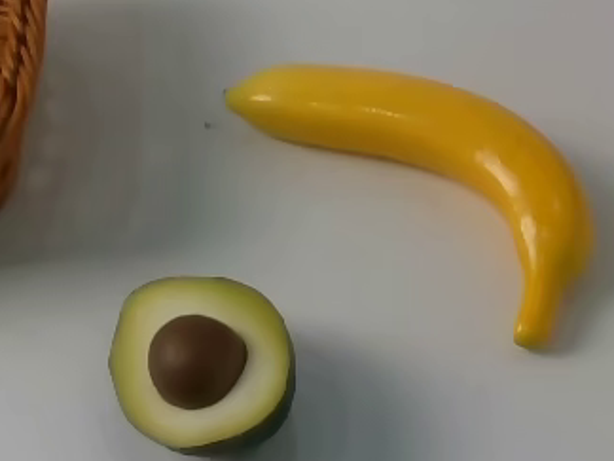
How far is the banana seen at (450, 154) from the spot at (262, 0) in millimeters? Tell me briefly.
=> Approximately 170 millimetres.
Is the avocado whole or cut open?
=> The avocado is cut open, with its brown pit exposed.
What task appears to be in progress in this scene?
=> Imitation produce on a pale surface appears to be being picked up or sorted, possibly into the woven container at the edge.
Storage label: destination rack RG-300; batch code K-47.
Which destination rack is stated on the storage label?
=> Rack RG-300
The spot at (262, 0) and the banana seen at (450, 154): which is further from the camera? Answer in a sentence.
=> The spot at (262, 0) is the farther one.
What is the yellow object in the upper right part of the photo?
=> It is a banana, apparently an artificial one with a glossy surface.
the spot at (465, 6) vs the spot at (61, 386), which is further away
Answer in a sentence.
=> It's the spot at (465, 6).
